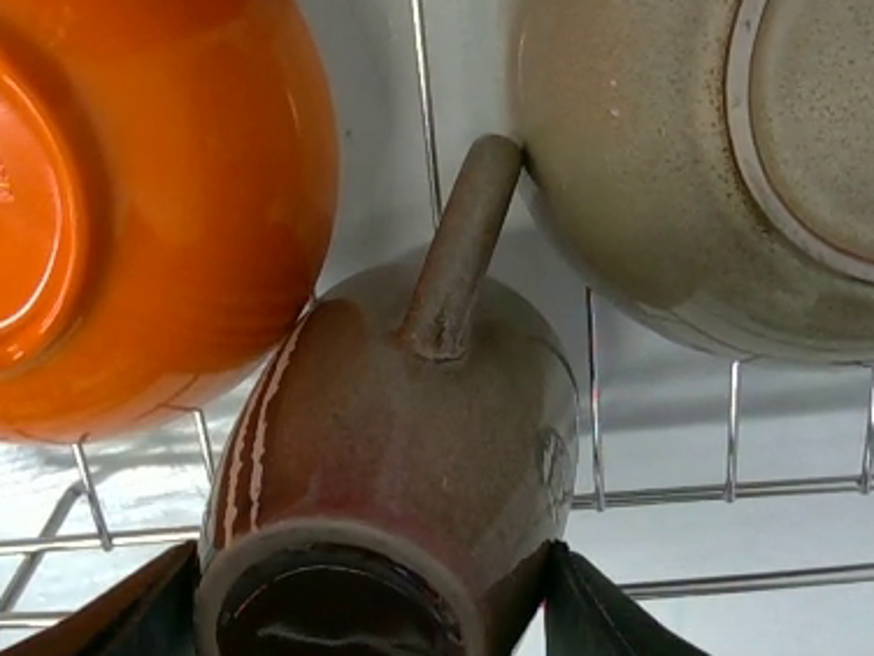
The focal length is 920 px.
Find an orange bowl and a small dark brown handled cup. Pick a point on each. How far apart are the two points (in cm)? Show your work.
Orange bowl: at (12, 147), depth ≈ 12.7 cm
Small dark brown handled cup: at (396, 485), depth ≈ 12.6 cm
Difference across the image ≈ 7.1 cm
Depth difference = 12.7 - 12.6 = 0.1 cm
Straight-line distance = √(difference across the image² + depth difference²) = √(7.1² + 0.1²) = 7.1 cm
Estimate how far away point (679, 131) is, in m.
0.124
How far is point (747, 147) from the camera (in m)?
0.119
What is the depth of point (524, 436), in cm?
14.6
